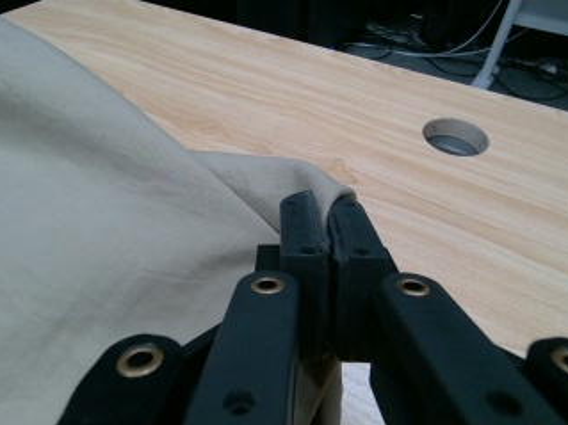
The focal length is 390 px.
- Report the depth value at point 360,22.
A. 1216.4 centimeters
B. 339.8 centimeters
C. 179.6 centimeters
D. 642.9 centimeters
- C. 179.6 centimeters
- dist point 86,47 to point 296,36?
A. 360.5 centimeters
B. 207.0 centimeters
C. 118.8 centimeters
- C. 118.8 centimeters
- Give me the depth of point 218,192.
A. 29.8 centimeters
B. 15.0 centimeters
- B. 15.0 centimeters
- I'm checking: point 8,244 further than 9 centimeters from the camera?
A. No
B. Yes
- B. Yes
